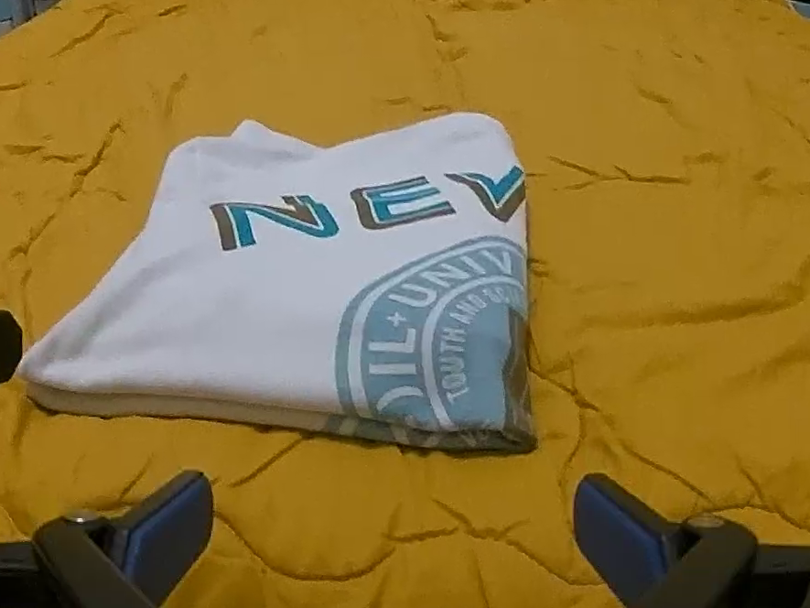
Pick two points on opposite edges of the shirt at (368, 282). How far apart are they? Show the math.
True size ~ 23.5 cm
Edge pixels: (98, 282), (528, 282)
Size in the image = 528 - 98 = 430 px
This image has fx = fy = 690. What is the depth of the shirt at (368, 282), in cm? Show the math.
Depth = focal length * true size / size in the image = 690 * 23.5 / 430 = 37.7 cm
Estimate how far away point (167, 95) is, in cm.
68.8
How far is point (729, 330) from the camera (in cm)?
34.1
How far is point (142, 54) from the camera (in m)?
0.845
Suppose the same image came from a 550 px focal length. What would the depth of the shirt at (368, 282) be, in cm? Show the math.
Depth = focal length * true size / size in the image = 550 * 23.5 / 430 = 30.1 cm
